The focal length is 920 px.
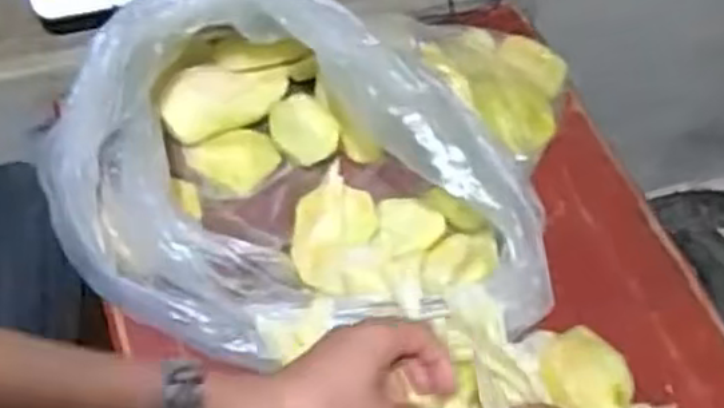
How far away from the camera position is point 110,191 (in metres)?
0.658

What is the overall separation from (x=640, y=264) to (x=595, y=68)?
1.232 ft

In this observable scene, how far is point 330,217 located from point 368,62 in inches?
4.80

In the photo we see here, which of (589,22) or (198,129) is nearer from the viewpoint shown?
(198,129)

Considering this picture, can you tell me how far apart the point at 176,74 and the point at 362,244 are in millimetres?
213

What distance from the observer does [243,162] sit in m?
0.743

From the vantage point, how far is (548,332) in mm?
683

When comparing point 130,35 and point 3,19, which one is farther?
point 3,19

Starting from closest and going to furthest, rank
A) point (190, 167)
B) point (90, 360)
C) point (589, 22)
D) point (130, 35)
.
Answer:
point (90, 360), point (130, 35), point (190, 167), point (589, 22)

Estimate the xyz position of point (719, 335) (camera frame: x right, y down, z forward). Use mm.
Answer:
(271, 100, 707)

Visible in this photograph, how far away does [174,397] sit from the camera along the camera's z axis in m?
0.456

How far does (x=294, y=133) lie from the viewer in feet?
2.521

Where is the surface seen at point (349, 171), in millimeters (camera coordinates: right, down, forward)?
(-11, -26, 766)

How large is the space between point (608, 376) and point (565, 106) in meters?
0.258

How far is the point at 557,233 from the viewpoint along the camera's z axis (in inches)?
29.72

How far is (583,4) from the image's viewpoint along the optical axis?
0.948 metres

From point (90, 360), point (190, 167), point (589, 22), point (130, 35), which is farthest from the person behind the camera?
point (589, 22)

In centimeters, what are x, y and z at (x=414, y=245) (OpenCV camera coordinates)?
(4.0, 3.2, 70.6)

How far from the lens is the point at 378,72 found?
666mm

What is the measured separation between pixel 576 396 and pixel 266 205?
27.6 cm

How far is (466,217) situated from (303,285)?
0.147m

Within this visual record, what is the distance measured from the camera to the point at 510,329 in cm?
66.5
